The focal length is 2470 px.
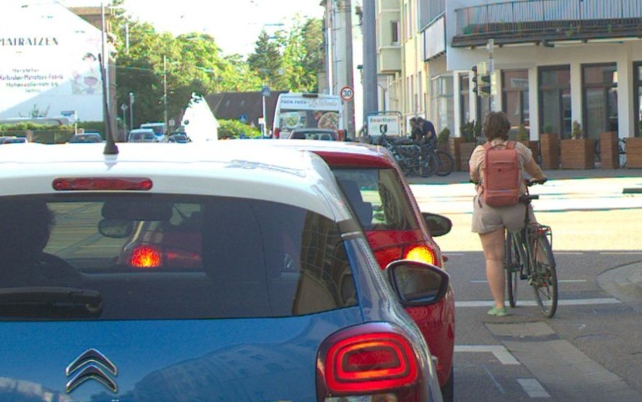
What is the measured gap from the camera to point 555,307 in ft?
68.6

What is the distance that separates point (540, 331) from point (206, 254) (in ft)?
44.7

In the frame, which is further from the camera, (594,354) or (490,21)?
(490,21)

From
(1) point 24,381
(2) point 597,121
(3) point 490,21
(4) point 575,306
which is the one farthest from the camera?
(3) point 490,21

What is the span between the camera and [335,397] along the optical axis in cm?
575

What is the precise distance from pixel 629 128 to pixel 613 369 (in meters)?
51.1

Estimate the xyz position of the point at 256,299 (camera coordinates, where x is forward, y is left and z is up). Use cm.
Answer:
(562, 15, -22)

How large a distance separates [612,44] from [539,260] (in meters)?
50.7

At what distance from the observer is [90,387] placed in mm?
5615

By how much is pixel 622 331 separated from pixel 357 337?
13.0 m

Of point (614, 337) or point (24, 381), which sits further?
point (614, 337)

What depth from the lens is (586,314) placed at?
66.9ft

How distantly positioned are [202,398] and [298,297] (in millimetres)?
358

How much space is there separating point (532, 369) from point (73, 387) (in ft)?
34.6

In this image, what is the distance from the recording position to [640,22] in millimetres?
66169

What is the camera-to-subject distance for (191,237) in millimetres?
5749

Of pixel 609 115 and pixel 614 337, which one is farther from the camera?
pixel 609 115

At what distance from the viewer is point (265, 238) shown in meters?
5.80

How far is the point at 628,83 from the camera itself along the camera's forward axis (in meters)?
71.2

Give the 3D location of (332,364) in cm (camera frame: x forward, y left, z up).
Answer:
(574, -3, -38)

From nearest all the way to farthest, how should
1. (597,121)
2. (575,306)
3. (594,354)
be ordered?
(594,354) < (575,306) < (597,121)

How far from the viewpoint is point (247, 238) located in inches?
228

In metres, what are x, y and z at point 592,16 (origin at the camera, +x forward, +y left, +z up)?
(73.65, -8.13, 5.50)
